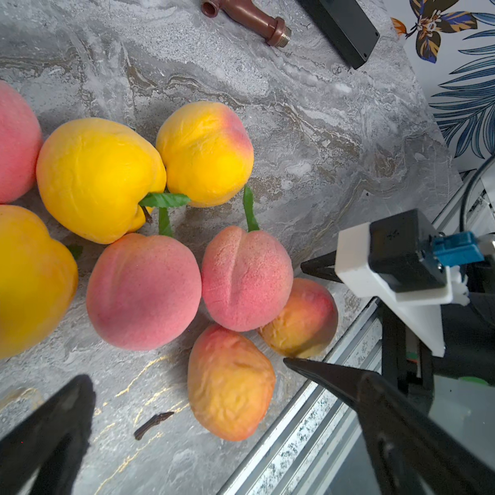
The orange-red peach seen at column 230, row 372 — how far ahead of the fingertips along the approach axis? Approx. 7.3 cm.
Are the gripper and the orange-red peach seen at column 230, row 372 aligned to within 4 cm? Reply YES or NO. NO.
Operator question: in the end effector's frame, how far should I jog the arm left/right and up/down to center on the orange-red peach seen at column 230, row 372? Right 0.2 cm and down 8.4 cm.
